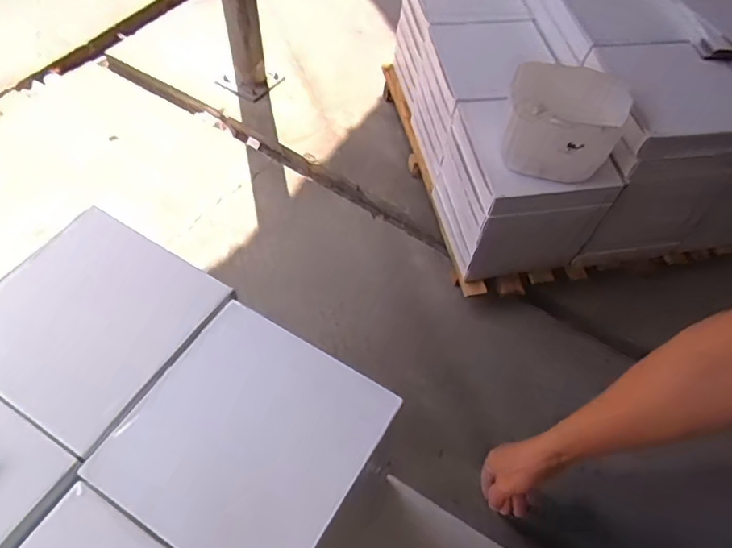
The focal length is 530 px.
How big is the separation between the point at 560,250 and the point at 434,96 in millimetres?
584

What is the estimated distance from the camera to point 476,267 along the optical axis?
1.449 metres

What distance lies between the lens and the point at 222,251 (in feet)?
5.353

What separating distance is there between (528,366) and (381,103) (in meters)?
1.136

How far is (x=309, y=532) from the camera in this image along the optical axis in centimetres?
70.6

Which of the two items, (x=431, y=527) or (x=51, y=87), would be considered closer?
(x=431, y=527)

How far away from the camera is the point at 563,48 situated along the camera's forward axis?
1.645 m

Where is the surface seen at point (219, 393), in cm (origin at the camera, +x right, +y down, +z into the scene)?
(-21.7, 17.8, 79.2)

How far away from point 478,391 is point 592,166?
63.8cm

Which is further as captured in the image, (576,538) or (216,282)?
(576,538)

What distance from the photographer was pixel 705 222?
1556mm

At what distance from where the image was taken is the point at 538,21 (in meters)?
1.626

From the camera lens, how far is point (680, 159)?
123.8 cm

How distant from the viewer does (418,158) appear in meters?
1.790

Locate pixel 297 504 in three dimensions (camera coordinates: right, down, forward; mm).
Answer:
(-93, 313, 726)

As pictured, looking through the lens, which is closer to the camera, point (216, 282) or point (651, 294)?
point (216, 282)

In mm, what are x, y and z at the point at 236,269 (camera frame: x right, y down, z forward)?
(-384, -13, 1585)

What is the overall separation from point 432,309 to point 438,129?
527 mm

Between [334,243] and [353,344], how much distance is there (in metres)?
0.338

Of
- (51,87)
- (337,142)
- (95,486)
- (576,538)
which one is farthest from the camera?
(51,87)

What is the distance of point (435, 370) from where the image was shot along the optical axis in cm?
145.8

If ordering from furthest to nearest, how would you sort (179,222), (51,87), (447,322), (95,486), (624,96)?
(51,87) → (179,222) → (447,322) → (624,96) → (95,486)

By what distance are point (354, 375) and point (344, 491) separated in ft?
0.527
